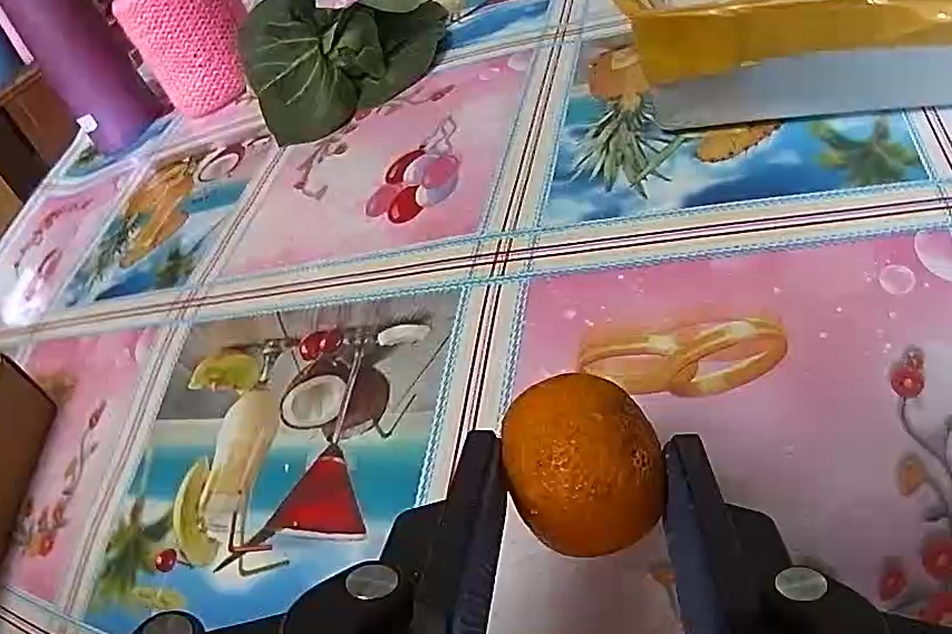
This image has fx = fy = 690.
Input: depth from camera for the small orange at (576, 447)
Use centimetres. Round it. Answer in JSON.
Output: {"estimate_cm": 11}
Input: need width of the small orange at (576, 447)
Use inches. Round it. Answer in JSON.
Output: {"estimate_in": 1}
